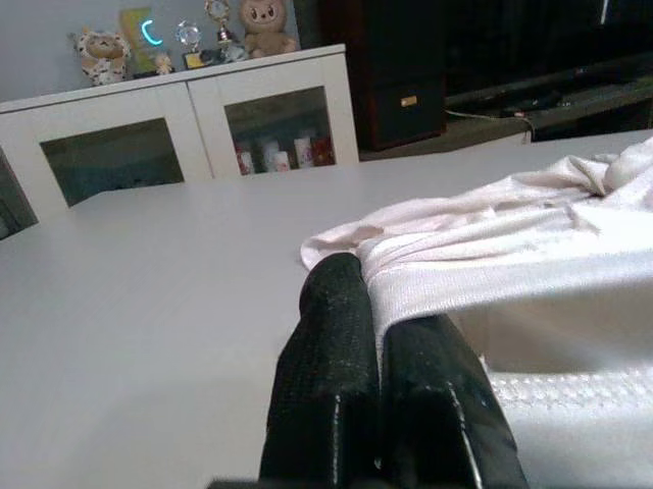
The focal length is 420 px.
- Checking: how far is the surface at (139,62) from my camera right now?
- 103 centimeters.
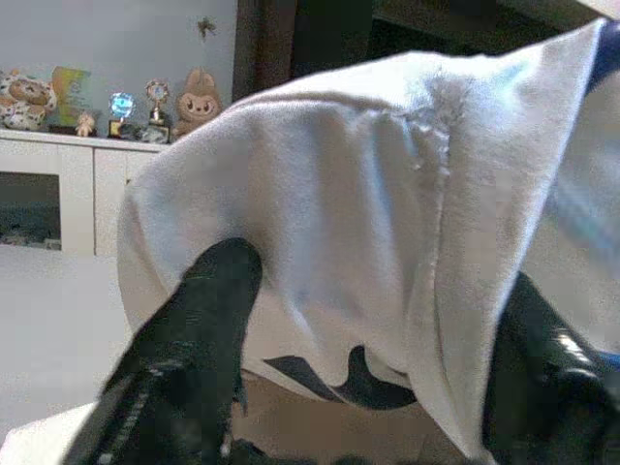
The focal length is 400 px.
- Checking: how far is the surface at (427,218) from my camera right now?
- 7 centimeters.
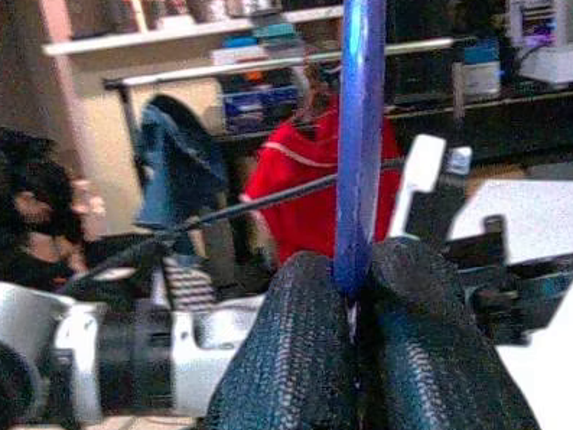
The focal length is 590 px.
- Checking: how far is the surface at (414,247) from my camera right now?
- 9 centimeters.
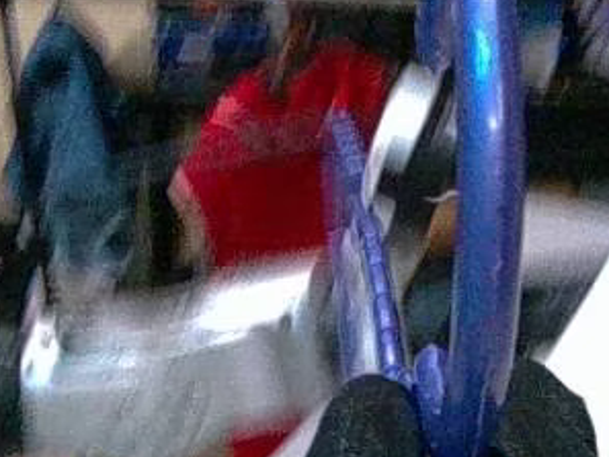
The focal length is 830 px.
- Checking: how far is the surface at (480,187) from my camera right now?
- 7 centimeters.
